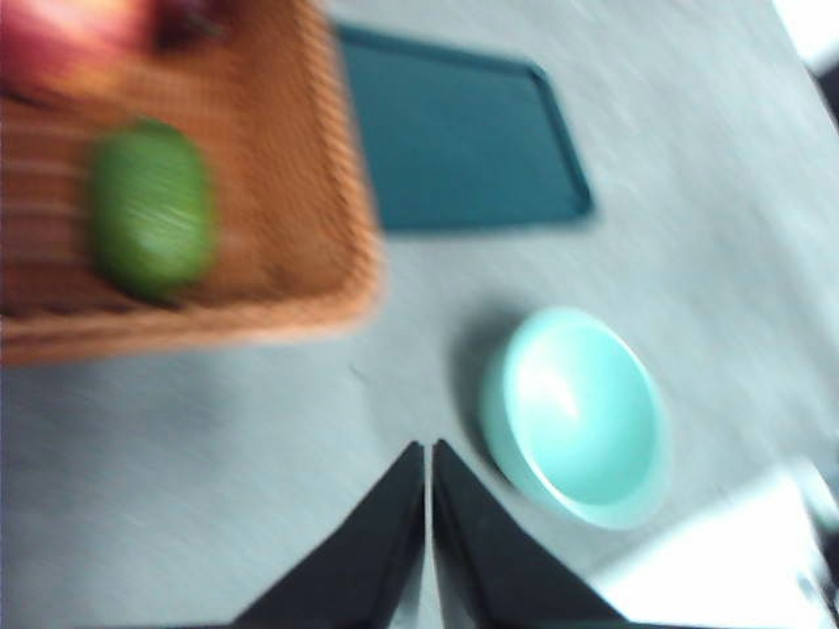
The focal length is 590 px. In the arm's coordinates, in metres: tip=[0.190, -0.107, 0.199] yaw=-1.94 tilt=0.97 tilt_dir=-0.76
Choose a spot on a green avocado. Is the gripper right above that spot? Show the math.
Green avocado: pixel (152, 205)
Where the gripper would land: (228, 562)
Error right in the image ≈ -0.066 m
Error up in the image ≈ 0.127 m
Image right, in the arm's axes = (cos(yaw), sin(yaw)) = (cos(-1.94), sin(-1.94)) = (-0.361, -0.933)
Image up, in the arm's axes = (-sin(yaw), cos(yaw)) = (0.933, -0.361)
Move = error right · image right + error up · image up = -0.066 · (-0.361, -0.933) + 0.127 · (0.933, -0.361) = (0.142, 0.016) m
Goal = tip + move = (0.190, -0.107) + (0.142, 0.016) = (0.332, -0.091) m
Length of the move = √(0.142² + 0.016²) = 0.143 m
Lined up (within 0.02 m)? 0.143 ≥ 0.02, so no
